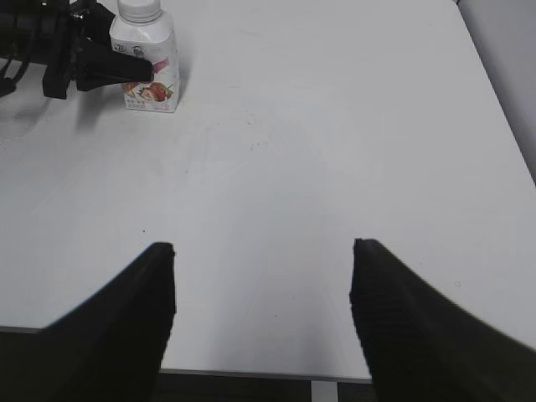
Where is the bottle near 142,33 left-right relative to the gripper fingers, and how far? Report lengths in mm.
111 millimeters to the left
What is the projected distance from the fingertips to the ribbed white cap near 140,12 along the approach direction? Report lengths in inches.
12.6 inches
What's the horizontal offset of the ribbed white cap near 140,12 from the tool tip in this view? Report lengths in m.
0.110 meters to the left
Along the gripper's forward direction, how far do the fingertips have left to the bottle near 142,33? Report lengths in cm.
32.3 centimeters
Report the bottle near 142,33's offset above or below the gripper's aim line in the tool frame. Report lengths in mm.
43 millimeters up
